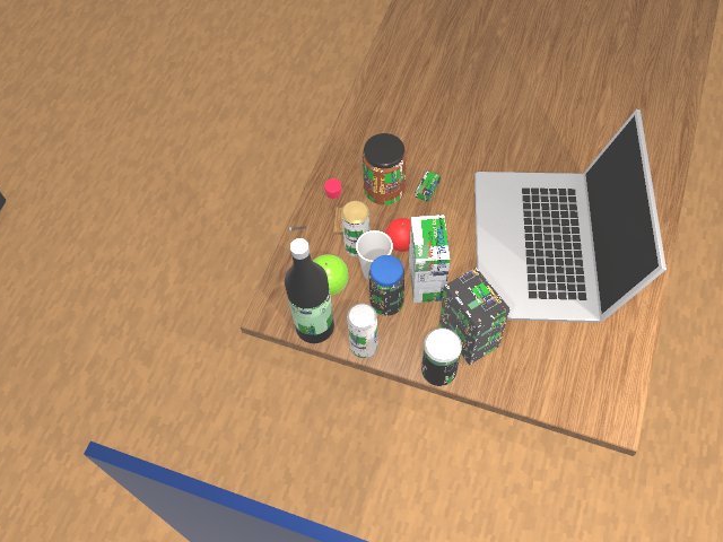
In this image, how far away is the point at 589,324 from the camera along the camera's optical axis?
1496 millimetres

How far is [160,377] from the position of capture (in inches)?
90.64

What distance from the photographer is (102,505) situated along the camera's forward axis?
2123 millimetres

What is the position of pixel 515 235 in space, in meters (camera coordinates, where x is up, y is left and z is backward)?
(0.073, -0.315, -1.585)

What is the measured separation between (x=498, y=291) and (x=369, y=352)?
28.5cm

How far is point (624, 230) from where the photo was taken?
1.448 meters

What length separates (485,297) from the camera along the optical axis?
1.347m

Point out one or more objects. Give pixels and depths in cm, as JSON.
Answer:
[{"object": "can", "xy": [354, 224], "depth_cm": 147.3}, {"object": "box", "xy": [473, 314], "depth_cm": 133.2}, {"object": "jar", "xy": [386, 285], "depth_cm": 140.6}, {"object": "laptop", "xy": [572, 234], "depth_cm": 158.2}]

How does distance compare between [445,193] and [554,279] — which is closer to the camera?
[554,279]

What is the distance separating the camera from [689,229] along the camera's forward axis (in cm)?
249.5

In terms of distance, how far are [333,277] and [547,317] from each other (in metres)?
0.418

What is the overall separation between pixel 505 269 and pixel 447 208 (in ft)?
0.620

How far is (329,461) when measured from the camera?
2.164m

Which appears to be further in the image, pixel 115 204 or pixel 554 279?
pixel 115 204

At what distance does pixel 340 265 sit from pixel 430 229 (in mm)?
197

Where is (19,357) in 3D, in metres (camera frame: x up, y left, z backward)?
(-0.263, 1.040, -2.349)

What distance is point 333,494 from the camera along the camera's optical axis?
6.953 feet

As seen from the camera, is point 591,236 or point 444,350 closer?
point 444,350
